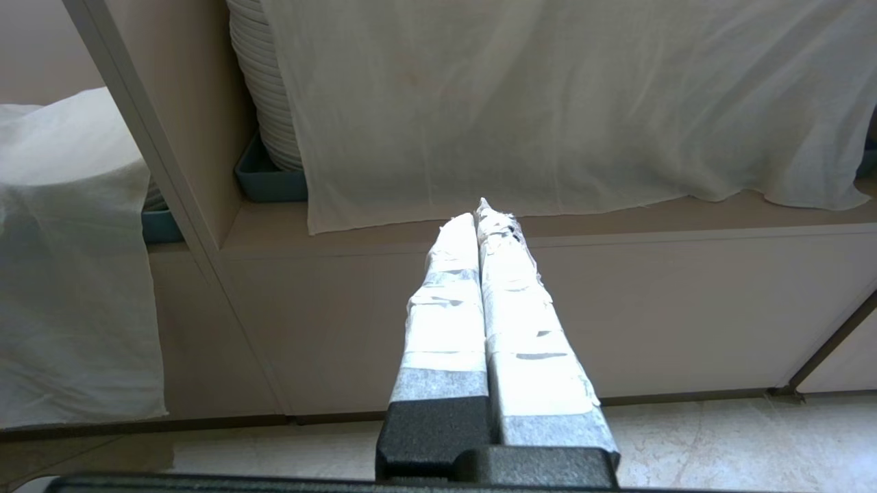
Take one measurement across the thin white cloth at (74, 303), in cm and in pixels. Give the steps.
Actual size ≈ 41.8 cm
Edges: (60, 101), (83, 422)
Size in pixels = √((83 - 60)² + (422 - 101)²) = 322 px
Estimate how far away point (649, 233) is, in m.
0.489
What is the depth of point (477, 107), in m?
0.476
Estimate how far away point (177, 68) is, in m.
0.407
